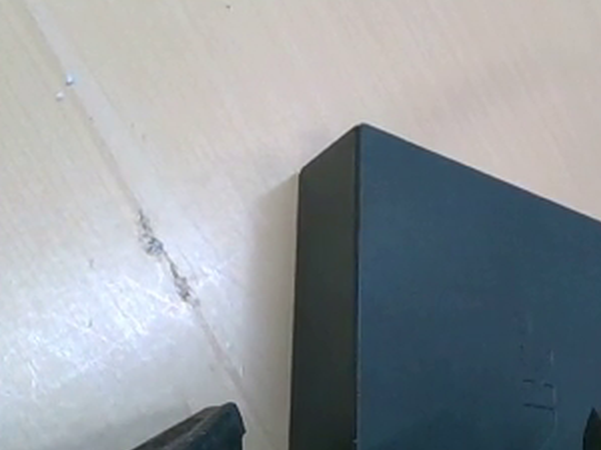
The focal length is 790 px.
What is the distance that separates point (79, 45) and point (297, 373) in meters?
0.078

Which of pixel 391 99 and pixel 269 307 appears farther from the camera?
pixel 391 99

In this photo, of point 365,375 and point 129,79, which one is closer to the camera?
point 365,375

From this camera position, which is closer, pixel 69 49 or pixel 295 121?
pixel 69 49

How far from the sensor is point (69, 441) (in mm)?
140

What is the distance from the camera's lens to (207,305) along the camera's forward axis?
16.4cm

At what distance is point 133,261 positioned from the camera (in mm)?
159

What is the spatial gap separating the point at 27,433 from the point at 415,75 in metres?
0.137

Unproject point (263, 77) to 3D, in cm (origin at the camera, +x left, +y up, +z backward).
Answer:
(0.8, 3.4, -19.3)

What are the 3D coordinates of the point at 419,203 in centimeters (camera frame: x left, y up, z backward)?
(-2.5, 0.5, -16.5)

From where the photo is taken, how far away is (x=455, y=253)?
0.538 feet

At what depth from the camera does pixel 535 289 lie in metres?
0.174

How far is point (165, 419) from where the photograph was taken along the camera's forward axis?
0.150 meters

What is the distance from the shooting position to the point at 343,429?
5.48 inches

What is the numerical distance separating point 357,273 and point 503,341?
38 millimetres

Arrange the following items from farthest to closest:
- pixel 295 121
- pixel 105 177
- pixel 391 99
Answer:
1. pixel 391 99
2. pixel 295 121
3. pixel 105 177

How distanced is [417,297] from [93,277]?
0.061 metres

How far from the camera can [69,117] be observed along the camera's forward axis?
0.164 metres

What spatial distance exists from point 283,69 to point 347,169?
4.3 cm

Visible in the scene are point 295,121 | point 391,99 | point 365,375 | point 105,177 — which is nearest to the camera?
point 365,375

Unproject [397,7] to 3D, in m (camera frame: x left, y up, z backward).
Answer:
(-0.028, 0.060, -0.227)

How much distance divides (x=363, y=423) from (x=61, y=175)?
0.241ft

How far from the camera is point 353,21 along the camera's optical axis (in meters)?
0.215
